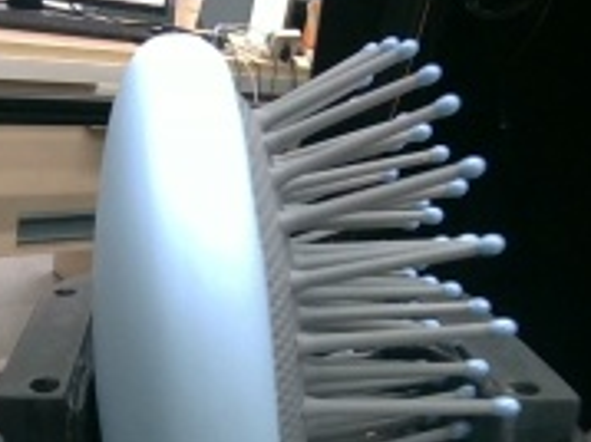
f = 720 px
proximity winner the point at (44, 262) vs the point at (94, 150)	point at (94, 150)
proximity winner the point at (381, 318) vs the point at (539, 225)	point at (381, 318)
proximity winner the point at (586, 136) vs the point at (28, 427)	point at (28, 427)
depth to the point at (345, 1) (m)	1.29
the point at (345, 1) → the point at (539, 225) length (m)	0.53
